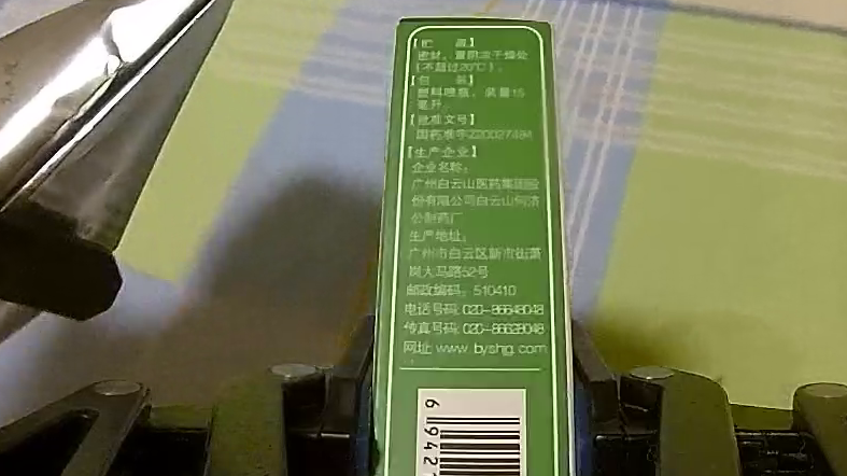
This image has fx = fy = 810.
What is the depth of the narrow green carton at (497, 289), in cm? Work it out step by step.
Physical size ≈ 2.7 cm
Opposite edges: (379, 289), (566, 289)
Size in pixels = 566 − 379 = 187 px
Depth = focal length × physical size ÷ size in pixels = 810 × 2.7 ÷ 187 = 11.7 cm
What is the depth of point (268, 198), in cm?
30.1
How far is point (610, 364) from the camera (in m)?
0.24
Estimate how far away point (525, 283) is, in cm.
11.5
